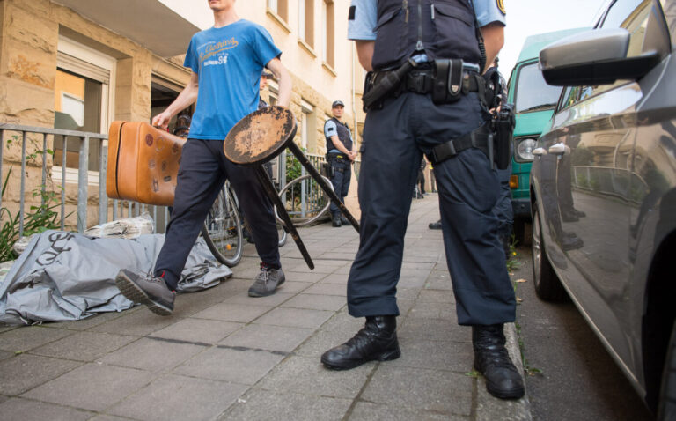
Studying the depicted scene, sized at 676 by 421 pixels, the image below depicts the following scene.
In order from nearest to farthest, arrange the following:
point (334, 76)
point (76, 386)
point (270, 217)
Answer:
point (76, 386) < point (270, 217) < point (334, 76)

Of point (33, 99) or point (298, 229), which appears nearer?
point (33, 99)

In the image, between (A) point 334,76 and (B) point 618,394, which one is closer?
(B) point 618,394

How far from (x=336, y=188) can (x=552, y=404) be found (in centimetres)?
661

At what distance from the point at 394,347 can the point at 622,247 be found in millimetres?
1111

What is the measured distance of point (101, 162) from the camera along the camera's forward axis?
14.0ft

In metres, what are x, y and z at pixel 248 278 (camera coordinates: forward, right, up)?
(4.11, -0.74, -0.57)

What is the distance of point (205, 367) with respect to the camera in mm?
2131

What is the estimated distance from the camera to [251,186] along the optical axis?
134 inches

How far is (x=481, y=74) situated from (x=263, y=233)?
6.38ft

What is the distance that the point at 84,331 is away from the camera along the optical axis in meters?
2.69

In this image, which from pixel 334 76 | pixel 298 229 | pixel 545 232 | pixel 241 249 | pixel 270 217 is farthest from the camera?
pixel 334 76

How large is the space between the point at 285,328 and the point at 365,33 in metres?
1.57

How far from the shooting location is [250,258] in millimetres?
5078

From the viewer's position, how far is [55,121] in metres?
6.02

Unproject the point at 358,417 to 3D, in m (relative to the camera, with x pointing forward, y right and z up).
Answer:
(1.67, 0.07, -0.70)

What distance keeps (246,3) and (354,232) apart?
187 inches

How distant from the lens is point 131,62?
677 cm

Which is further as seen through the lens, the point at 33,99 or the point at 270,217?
the point at 33,99

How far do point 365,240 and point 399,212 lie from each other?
0.65ft

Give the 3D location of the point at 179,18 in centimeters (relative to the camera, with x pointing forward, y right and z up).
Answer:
(637, -205, 248)

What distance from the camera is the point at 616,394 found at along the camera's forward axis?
208 centimetres

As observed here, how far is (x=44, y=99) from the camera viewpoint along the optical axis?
543cm
